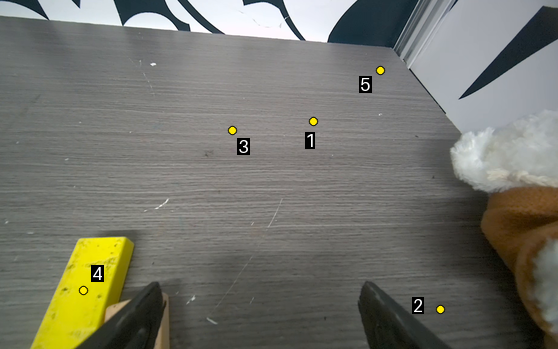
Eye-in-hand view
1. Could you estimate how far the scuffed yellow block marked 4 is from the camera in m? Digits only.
0.109
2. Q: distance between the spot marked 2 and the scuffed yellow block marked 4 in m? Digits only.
0.227
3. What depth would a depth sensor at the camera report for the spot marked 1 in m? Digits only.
0.248
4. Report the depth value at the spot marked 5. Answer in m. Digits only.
0.352
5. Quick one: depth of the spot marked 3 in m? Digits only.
0.220
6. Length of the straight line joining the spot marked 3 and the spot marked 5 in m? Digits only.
0.281
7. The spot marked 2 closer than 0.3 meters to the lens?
yes
